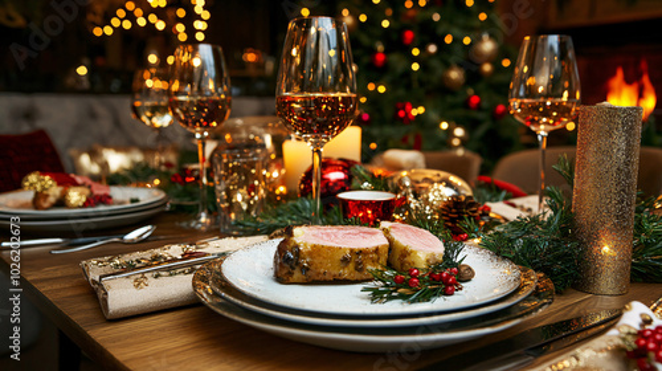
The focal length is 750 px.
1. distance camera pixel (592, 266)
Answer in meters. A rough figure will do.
0.69
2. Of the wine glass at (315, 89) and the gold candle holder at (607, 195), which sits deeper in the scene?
wine glass
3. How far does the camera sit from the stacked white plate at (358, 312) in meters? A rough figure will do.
0.54
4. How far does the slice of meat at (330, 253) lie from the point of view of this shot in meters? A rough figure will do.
0.61
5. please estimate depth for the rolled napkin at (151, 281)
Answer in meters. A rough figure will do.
0.66
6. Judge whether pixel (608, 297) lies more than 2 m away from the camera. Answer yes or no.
no
